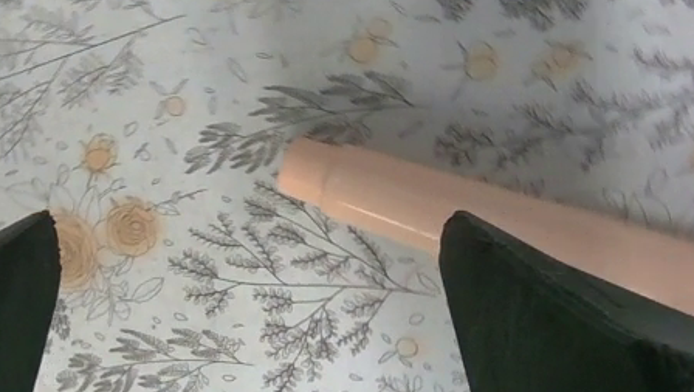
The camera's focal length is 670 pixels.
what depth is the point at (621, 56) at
10.4 inches.
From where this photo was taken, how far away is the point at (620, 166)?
10.7 inches.
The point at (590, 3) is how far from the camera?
10.3 inches.
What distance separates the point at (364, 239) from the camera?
11.7 inches.
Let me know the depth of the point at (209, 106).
11.6 inches.
